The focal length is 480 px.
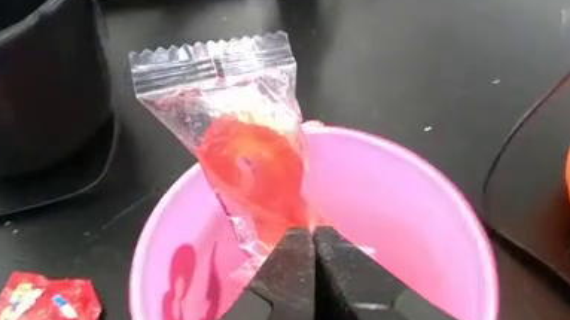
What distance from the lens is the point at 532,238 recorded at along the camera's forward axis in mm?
327

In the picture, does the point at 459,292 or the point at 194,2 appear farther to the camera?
the point at 194,2

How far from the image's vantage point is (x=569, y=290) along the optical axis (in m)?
0.303

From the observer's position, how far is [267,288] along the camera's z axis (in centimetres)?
7.4

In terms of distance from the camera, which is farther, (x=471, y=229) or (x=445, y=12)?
(x=445, y=12)

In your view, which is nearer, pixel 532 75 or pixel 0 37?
pixel 0 37

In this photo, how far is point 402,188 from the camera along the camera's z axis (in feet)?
0.772

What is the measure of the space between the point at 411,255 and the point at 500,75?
0.257 metres

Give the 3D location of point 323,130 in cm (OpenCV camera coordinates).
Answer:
(1.9, -1.5, 24.1)

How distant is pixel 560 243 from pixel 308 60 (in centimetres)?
26.0

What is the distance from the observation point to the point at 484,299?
18.0cm

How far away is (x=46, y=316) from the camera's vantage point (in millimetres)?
279

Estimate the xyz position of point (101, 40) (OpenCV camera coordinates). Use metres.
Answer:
(-0.144, -0.093, 0.373)

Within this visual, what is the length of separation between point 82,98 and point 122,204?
0.281 feet

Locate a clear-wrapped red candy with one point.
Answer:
(238, 154)

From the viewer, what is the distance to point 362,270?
3.27 inches

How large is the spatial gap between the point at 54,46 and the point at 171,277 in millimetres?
186

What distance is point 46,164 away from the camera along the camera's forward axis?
1.213ft
